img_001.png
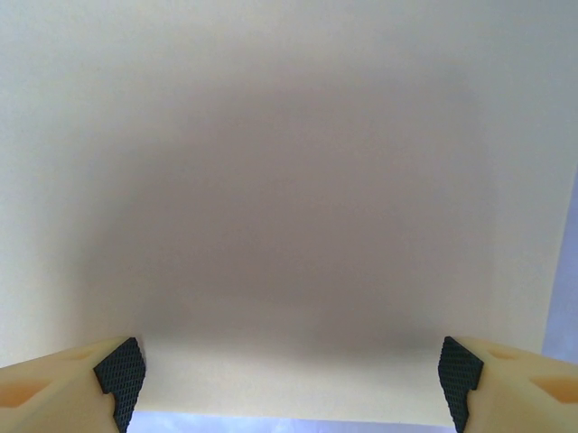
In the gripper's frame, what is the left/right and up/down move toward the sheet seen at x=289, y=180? 0.000 m left, 0.042 m up
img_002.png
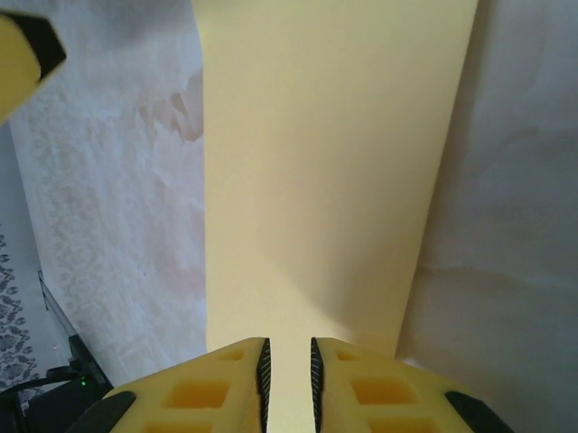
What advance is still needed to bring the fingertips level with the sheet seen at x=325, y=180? approx. 0.028 m
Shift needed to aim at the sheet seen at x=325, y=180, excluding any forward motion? 0.010 m right, 0.038 m up
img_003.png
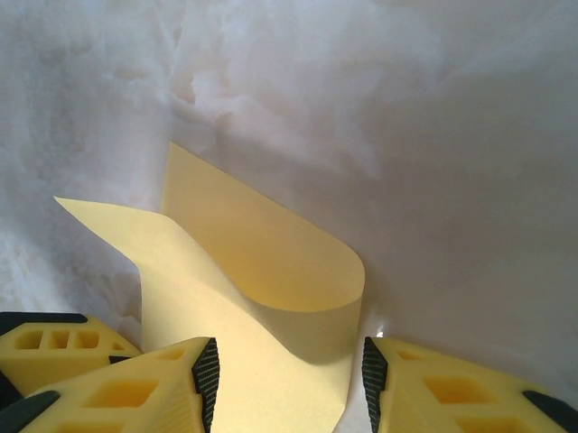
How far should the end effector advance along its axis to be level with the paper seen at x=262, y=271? approx. 0.030 m
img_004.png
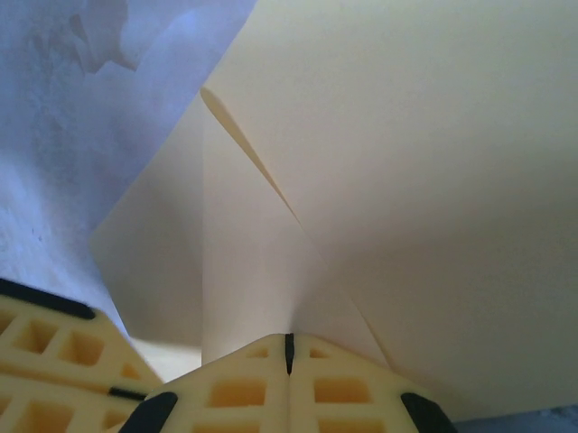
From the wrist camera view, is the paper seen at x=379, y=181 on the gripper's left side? no
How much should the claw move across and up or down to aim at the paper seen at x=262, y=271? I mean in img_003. 0.009 m left, 0.006 m up
